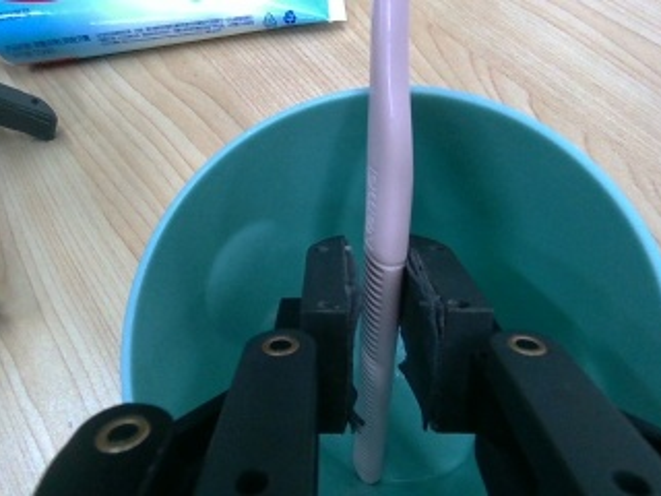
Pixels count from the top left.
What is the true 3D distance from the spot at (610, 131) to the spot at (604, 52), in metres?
about 0.042 m

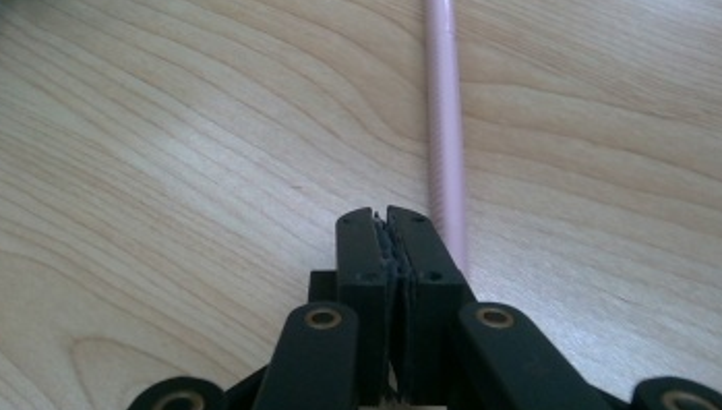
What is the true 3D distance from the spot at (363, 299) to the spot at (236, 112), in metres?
about 0.088 m

